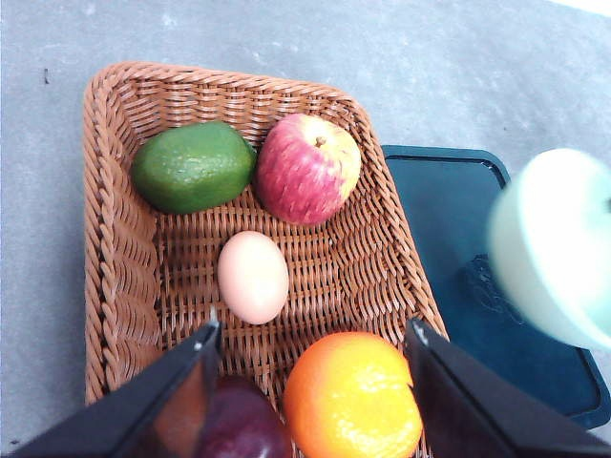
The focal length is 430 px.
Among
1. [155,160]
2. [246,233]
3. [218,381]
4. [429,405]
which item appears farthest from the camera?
[246,233]

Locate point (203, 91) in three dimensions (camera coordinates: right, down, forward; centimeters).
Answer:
(-7.9, -9.5, 30.2)

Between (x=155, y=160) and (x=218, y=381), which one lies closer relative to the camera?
(x=218, y=381)

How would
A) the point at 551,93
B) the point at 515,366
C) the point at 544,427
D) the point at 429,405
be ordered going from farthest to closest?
the point at 551,93 > the point at 515,366 > the point at 429,405 > the point at 544,427

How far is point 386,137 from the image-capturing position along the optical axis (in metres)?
0.433

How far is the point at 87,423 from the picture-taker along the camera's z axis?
0.077m

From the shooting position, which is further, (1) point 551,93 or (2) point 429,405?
(1) point 551,93

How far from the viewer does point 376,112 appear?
0.445 meters

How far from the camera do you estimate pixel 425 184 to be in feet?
1.368

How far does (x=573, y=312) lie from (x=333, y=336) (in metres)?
0.141

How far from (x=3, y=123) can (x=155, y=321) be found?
18.0 cm

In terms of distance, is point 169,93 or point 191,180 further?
point 169,93

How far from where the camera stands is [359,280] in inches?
12.29

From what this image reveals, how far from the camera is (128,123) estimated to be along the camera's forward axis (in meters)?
0.288

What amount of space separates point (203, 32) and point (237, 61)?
0.138 ft

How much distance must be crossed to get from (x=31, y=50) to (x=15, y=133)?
0.267 ft

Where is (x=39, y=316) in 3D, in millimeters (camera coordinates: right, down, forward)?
(-161, 51, 253)

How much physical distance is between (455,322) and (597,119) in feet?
1.434

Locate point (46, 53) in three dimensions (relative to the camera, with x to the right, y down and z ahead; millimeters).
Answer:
(-212, -136, 339)

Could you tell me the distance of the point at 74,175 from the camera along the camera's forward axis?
0.300m

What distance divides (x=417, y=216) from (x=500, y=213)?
0.317 ft

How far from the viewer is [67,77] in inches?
13.18

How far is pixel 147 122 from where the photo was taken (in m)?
0.300
